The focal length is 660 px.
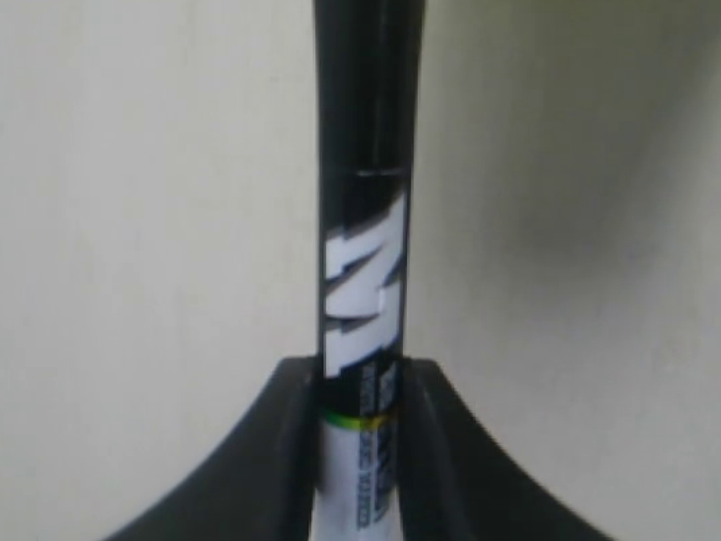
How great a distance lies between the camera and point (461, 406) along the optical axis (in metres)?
0.100

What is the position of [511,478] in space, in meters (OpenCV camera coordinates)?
(0.018, 0.025, 0.081)

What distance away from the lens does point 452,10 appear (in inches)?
5.46

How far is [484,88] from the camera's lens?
140 mm

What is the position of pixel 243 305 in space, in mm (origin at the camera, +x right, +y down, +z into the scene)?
(-33, 10, 190)

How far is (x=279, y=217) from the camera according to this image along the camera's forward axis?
0.175 metres

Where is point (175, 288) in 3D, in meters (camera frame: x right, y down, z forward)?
(-0.056, 0.005, 0.201)

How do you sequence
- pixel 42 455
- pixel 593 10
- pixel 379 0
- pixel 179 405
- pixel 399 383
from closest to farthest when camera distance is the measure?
pixel 379 0 < pixel 399 383 < pixel 593 10 < pixel 179 405 < pixel 42 455

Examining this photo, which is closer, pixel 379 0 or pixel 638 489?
pixel 379 0

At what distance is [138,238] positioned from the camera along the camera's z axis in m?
0.203

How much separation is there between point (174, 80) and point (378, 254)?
0.390 feet

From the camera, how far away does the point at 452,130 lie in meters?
0.146

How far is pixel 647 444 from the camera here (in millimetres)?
145

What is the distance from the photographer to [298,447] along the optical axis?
88mm

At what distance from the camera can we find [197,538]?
6.7cm

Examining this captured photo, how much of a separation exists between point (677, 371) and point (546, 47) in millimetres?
71

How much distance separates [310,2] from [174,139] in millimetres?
58

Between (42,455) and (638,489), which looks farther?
(42,455)

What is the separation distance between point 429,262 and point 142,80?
9.8 cm

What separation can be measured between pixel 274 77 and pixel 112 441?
0.472 ft

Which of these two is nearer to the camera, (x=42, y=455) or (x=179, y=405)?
(x=179, y=405)

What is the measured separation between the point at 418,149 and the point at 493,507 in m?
0.093

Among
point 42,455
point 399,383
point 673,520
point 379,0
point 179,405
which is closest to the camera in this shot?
point 379,0
